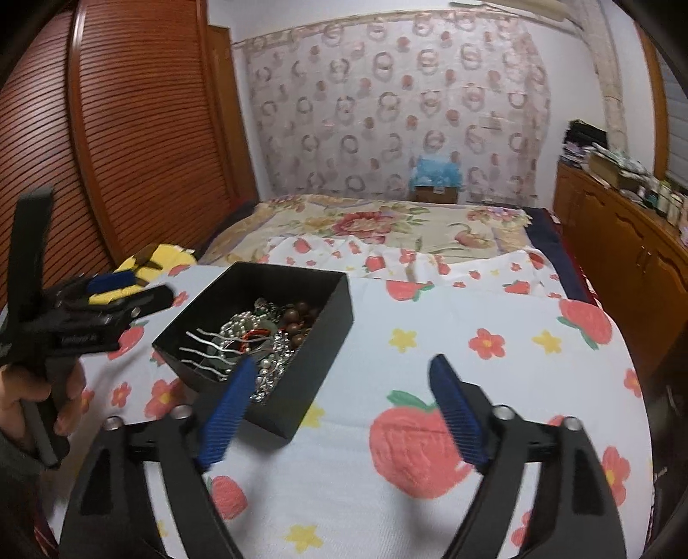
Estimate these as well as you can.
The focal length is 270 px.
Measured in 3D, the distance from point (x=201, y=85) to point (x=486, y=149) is 182 centimetres.
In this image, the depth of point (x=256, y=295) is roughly 27 centimetres.
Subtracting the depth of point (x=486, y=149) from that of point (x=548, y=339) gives -131 centimetres.
